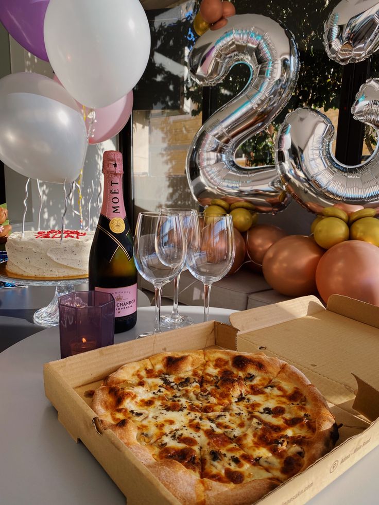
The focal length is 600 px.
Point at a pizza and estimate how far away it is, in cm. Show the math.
Location: (217, 421)
Opposite edges: (91, 404), (337, 437)
Size in the image = sqrt((337 - 91)^2 + (437 - 404)^2) = 248 px
Physical size ≈ 32.4 cm
Depth = focal length * physical size / size in the image = 600 * 32.4 / 248 = 78.4 cm
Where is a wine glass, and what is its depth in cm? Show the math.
Location: (159, 252)
Opposite edges: (156, 332), (160, 213)
Size in the image = sqrt((160 - 156)^2 + (332 - 213)^2) = 119 px
Physical size ≈ 19.7 cm
Depth = focal length * physical size / size in the image = 600 * 19.7 / 119 = 99.3 cm
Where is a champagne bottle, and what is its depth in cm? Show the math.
Location: (115, 248)
Opposite edges: (108, 151), (119, 331)
Size in the image = sqrt((119 - 108)^2 + (331 - 151)^2) = 180 px
Physical size ≈ 34.1 cm
Depth = focal length * physical size / size in the image = 600 * 34.1 / 180 = 113.7 cm
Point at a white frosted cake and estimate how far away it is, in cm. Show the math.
Location: (49, 253)
Opposite edges: (7, 255), (89, 252)
Size in the image = sqrt((89 - 7)^2 + (255 - 252)^2) = 82 px
Physical size ≈ 17.8 cm
Depth = focal length * physical size / size in the image = 600 * 17.8 / 82 = 130.2 cm
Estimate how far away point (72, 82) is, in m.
1.455
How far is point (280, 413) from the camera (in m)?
0.807
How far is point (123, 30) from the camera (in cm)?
139.8
